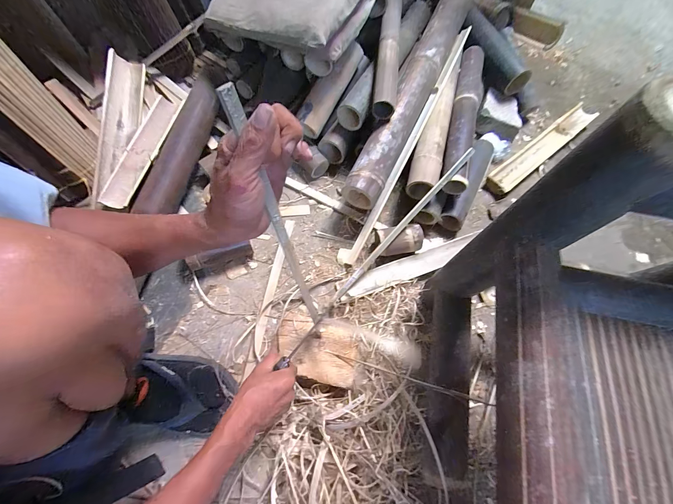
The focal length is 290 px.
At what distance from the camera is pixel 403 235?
63.8cm

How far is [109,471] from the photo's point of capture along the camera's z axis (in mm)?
351

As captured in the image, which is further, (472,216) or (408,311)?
(472,216)

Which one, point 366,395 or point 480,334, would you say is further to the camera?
point 480,334

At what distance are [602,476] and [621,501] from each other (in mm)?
21

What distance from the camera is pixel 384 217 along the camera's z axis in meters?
0.733

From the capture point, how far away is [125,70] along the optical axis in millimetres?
645

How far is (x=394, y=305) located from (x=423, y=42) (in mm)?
675

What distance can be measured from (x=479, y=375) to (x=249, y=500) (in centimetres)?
48.9

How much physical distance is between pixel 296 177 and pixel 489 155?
0.520 m

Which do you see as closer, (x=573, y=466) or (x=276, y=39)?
(x=573, y=466)

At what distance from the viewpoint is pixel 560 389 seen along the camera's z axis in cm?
26.7

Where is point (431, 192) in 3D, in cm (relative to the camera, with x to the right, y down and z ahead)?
(20.4, -12.7, 61.3)

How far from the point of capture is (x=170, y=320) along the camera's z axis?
1.951 ft

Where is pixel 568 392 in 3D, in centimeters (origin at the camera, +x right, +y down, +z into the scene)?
(21.7, 13.2, 26.8)

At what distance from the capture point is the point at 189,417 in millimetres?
500

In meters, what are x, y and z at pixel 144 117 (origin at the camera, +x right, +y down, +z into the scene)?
(-0.453, -0.318, 0.675)

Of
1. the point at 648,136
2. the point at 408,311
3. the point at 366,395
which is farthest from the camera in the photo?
the point at 408,311

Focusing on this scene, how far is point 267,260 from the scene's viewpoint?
0.664 m

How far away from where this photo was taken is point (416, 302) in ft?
2.028

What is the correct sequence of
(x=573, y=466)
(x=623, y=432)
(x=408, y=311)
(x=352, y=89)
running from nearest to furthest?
(x=573, y=466)
(x=623, y=432)
(x=408, y=311)
(x=352, y=89)

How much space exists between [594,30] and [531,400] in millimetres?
1468

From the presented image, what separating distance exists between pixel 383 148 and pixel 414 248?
0.768ft
